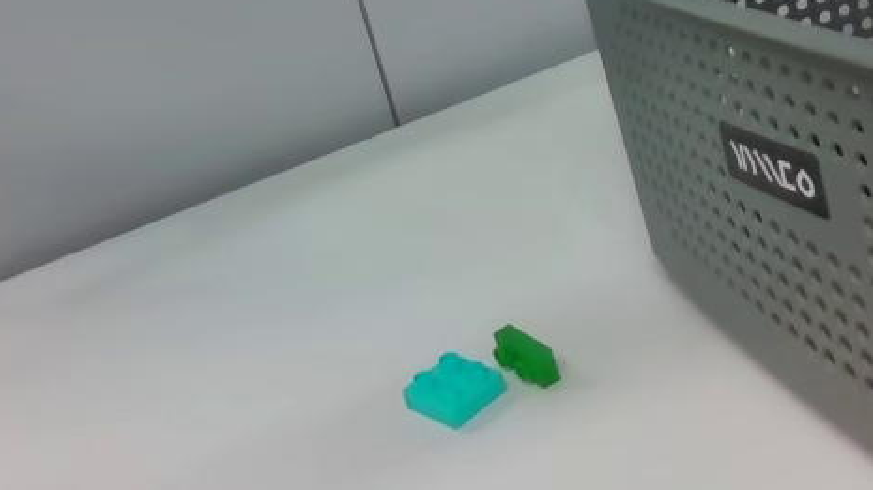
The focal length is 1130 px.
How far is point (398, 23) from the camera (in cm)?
86.7
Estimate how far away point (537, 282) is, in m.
0.570
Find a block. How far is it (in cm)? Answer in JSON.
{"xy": [455, 389], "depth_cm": 48.8}
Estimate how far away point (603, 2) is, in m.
0.468
